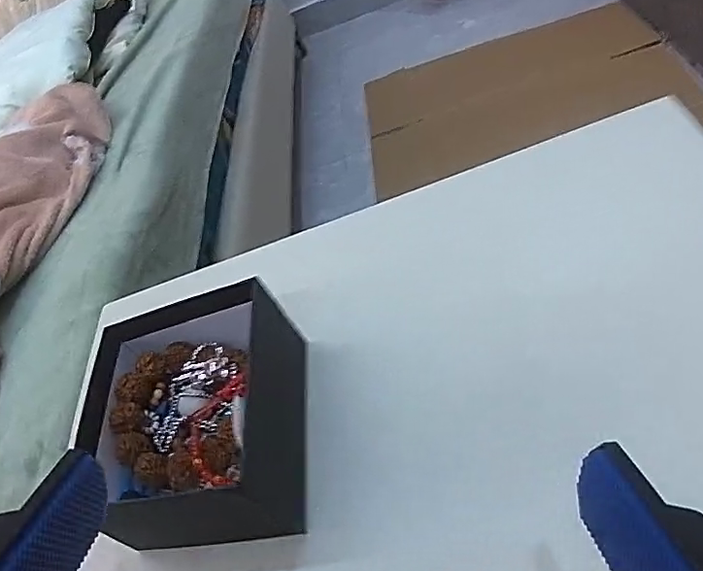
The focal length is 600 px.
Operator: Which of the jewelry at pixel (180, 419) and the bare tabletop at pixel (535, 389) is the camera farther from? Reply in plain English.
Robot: The farther one is the jewelry.
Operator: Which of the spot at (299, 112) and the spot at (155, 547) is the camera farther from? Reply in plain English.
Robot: The farther one is the spot at (299, 112).
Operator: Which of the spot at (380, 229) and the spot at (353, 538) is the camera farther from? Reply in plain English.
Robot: The farther one is the spot at (380, 229).
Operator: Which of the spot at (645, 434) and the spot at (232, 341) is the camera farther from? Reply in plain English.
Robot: The farther one is the spot at (232, 341).
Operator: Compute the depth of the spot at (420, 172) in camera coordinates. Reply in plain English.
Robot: Approximately 44.3 in.
